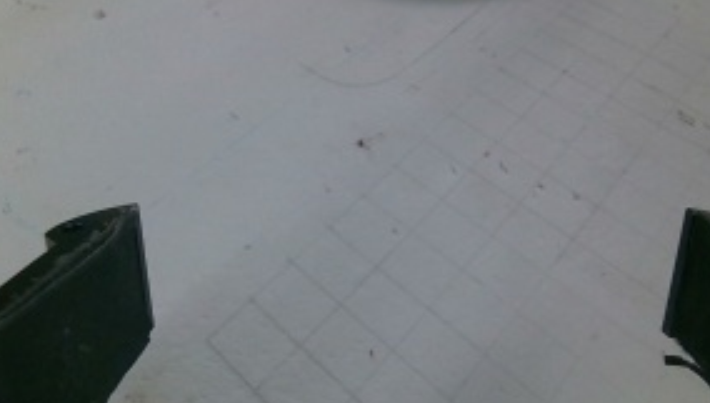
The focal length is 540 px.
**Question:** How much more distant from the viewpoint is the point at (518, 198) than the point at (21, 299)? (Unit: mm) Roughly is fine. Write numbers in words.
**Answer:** One hundred fifty-two millimetres.

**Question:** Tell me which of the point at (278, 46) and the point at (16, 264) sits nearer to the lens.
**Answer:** The point at (16, 264).

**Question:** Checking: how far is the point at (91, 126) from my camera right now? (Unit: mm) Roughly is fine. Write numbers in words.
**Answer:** Two hundred twenty-nine millimetres.

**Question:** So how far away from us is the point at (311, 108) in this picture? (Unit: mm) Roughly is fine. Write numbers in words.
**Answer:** Two hundred thirty-eight millimetres.

